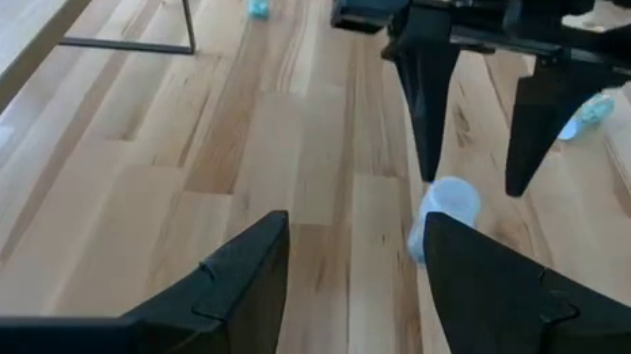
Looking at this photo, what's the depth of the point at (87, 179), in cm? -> 33.1 centimeters
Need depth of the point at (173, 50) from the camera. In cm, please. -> 43.2 centimeters
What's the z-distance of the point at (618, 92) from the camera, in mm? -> 421 millimeters
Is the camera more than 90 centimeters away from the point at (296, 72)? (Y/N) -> N
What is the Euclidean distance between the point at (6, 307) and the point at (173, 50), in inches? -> 10.4 inches
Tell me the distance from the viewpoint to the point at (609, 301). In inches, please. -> 2.5 inches
